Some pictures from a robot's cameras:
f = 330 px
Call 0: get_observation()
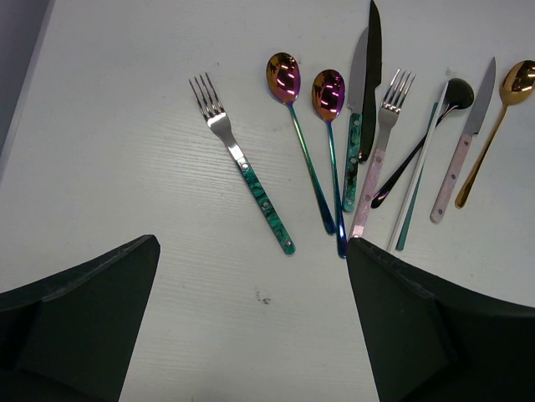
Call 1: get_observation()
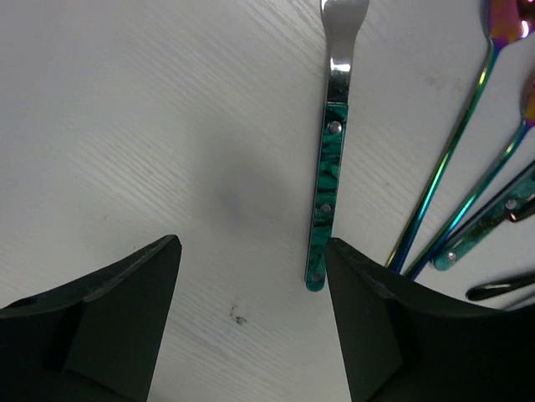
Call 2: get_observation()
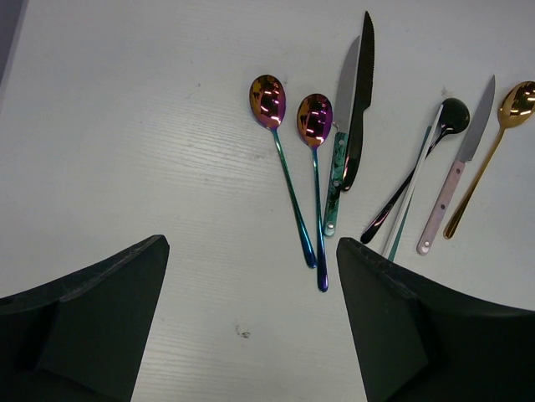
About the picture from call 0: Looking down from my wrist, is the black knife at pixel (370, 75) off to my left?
No.
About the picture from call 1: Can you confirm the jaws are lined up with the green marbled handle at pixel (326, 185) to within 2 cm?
No.
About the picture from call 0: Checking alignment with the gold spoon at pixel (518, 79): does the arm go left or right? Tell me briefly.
Right, judging by the image.
